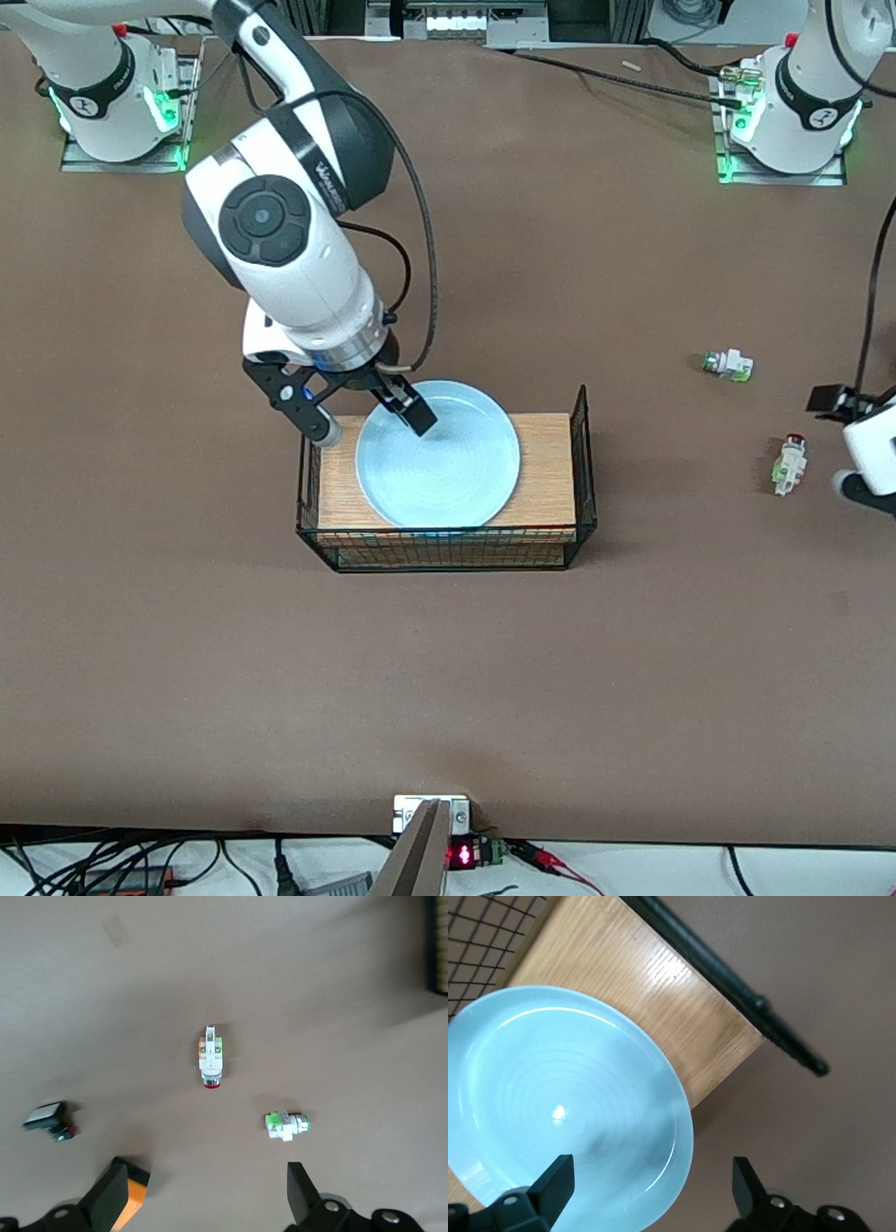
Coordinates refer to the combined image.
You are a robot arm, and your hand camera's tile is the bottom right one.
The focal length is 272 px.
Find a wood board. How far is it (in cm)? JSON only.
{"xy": [679, 1015], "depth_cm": 16.2}
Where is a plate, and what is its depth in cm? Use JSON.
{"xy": [567, 1106], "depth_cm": 18.5}
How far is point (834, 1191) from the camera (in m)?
0.358
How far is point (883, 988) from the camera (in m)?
0.290
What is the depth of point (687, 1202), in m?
0.395
